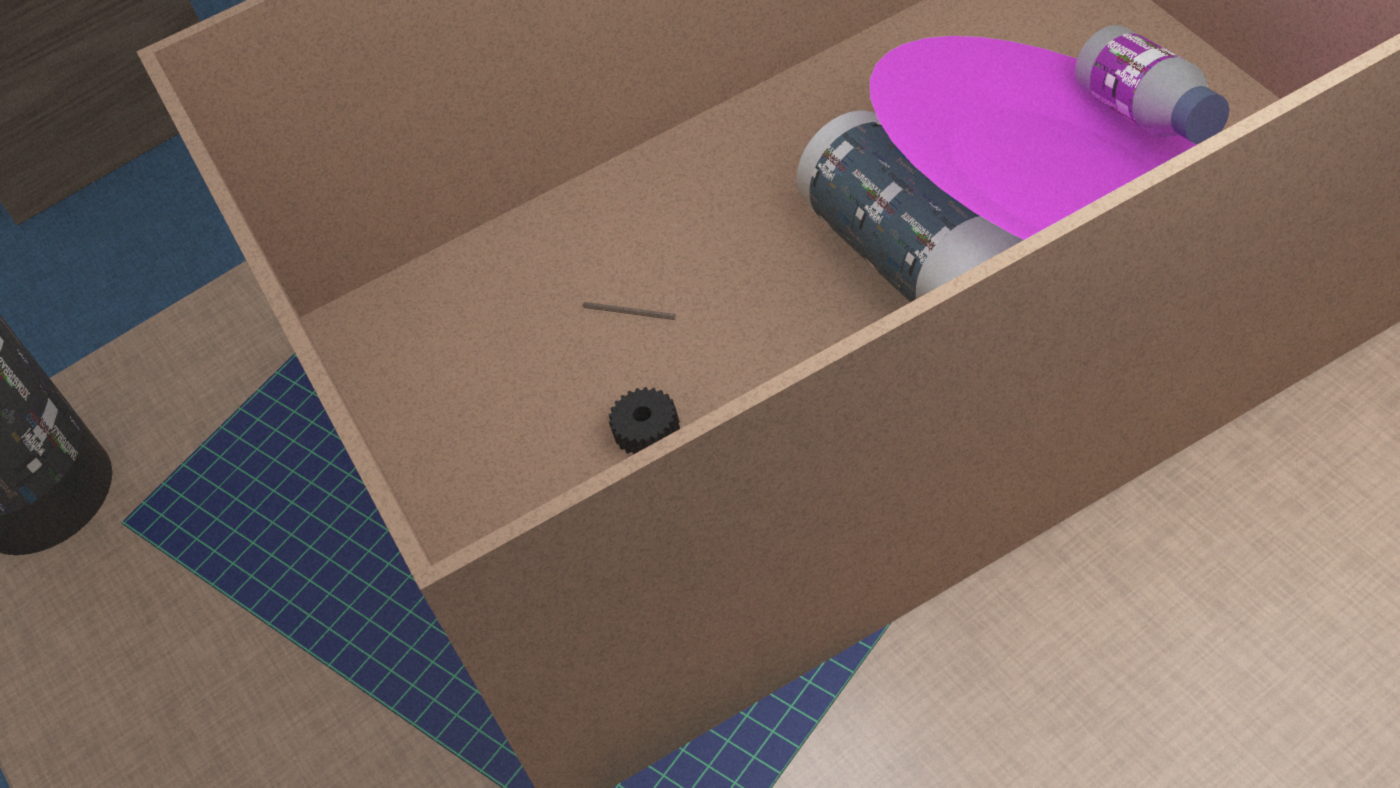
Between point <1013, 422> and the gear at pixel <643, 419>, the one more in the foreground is point <1013, 422>.
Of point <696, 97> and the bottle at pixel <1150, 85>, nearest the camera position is the bottle at pixel <1150, 85>.
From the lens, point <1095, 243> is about 0.689 m away.
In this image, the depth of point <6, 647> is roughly 0.910 m.
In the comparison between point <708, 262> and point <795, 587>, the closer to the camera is point <795, 587>.
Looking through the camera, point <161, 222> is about 2.206 m away.
